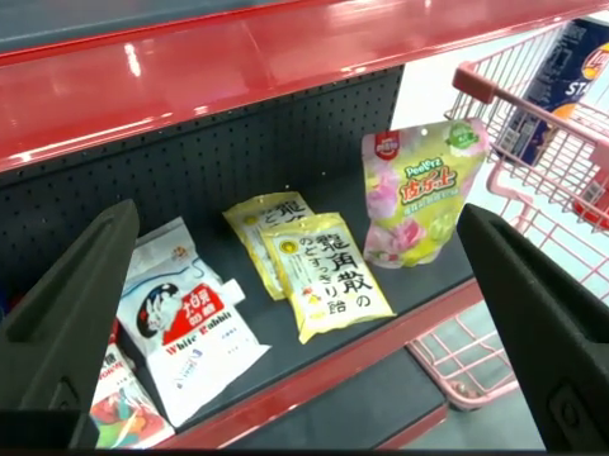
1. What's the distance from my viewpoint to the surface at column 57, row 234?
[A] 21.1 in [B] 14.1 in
A
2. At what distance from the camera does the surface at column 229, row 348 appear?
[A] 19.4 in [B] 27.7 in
A
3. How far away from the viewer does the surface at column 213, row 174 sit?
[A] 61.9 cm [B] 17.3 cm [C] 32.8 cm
A
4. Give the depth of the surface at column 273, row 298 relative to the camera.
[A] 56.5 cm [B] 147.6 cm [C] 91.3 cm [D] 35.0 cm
A
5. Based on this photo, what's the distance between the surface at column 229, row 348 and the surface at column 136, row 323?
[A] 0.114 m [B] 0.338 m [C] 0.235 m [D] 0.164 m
A
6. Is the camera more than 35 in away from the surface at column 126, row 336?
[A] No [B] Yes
A
